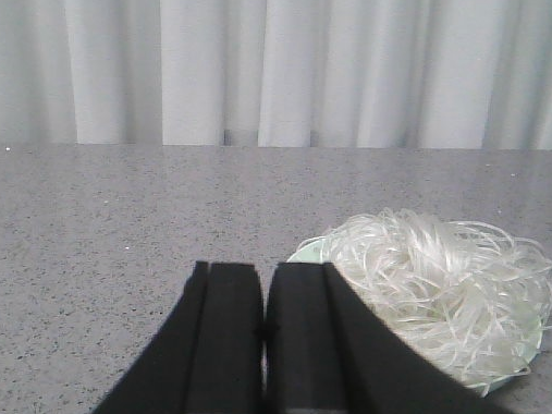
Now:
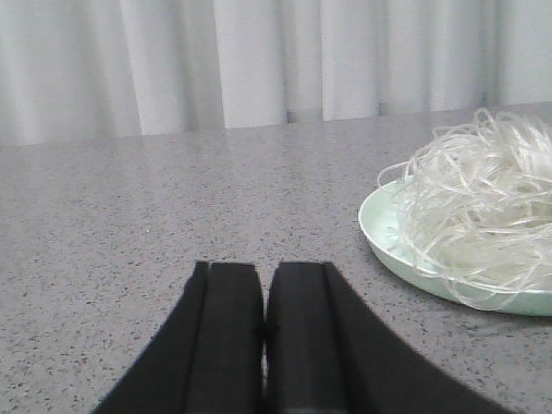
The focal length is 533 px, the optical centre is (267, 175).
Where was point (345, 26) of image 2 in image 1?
[287, 61]
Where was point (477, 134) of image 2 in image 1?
[383, 226]
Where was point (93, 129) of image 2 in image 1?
[27, 128]
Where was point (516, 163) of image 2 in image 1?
[410, 262]
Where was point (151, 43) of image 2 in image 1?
[95, 53]
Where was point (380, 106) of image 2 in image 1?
[312, 135]
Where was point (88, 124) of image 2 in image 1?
[23, 124]
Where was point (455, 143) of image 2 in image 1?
[365, 230]
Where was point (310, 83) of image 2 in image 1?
[249, 107]
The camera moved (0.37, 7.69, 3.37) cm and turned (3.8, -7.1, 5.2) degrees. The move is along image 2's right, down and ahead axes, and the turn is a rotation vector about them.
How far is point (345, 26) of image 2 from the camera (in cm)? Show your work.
Match in image 1: (287, 61)
Lens distortion: small
With the camera's turn undone = (287, 61) rotated by (-3.8, 7.1, -5.2) degrees = (344, 92)
Parallax in y = 92 - 26 = 66 px
Pixels from centre = 92 - 175 = -83 px
Depth = (focal length * move down - pixels from centre * move ahead) / parallax = (533 * 7.69 - (-83) * 3.37) / 66 = (4098.77 - (-279.71)) / 66 = 4378.48 / 66 = 66.3 cm
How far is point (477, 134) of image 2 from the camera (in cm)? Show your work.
Match in image 1: (383, 226)
Lens distortion: small
With the camera's turn undone = (383, 226) rotated by (-3.8, 7.1, -5.2) degrees = (462, 250)
Parallax in y = 250 - 134 = 116 px
Pixels from centre = 250 - 175 = 75 px
Depth = (focal length * move down - pixels from centre * move ahead) / parallax = (533 * 7.69 - 75 * 3.37) / 116 = (4098.77 - 252.75) / 116 = 3846.02 / 116 = 33.2 cm
